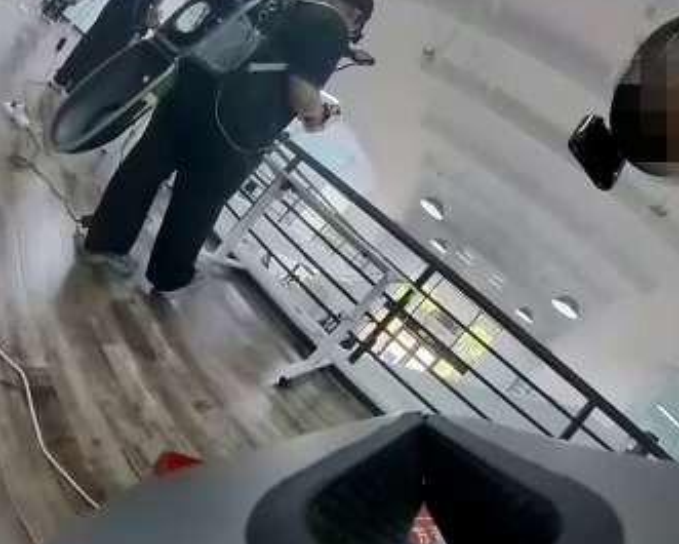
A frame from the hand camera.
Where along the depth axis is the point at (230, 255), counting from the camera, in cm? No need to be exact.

roughly 232 cm

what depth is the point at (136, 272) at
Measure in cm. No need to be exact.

roughly 135 cm

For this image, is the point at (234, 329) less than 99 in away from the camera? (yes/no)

yes

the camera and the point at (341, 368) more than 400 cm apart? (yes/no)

no

